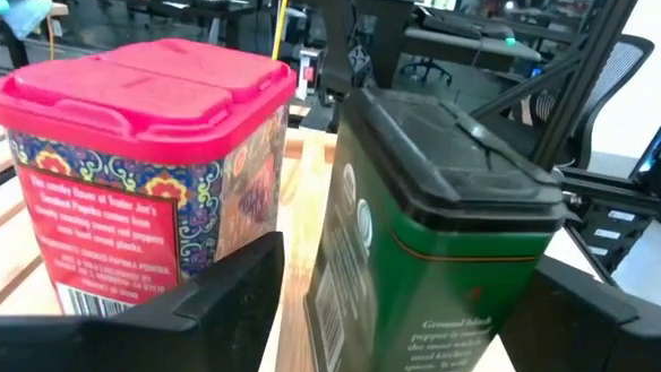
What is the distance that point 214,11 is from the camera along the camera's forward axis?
6.175 feet

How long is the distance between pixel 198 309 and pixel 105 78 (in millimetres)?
53

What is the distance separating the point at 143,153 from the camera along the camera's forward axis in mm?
67

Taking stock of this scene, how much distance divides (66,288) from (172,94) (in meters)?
0.055

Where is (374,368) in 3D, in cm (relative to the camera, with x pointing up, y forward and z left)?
(-4.0, 8.0, -1.0)

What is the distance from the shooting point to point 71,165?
71 mm

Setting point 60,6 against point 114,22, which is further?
point 114,22

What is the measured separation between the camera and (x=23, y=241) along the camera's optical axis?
157mm

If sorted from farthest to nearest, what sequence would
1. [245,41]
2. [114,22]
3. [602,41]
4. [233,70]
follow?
[114,22], [245,41], [602,41], [233,70]

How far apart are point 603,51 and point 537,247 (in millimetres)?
646

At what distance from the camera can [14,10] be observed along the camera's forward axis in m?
1.075

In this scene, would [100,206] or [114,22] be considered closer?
[100,206]

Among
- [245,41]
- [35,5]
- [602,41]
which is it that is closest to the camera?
[602,41]

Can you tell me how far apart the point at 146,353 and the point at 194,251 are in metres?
0.033

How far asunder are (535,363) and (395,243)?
0.041 m

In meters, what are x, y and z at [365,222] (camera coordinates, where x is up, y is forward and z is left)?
(-0.008, 0.084, -0.008)

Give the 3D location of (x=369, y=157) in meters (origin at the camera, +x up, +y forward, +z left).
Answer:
(0.006, 0.083, -0.009)

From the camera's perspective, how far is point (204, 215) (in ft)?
0.248

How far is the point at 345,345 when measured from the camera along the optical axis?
0.097 m

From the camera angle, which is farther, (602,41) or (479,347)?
(602,41)

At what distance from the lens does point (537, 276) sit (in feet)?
0.244

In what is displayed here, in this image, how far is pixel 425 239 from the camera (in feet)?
0.208
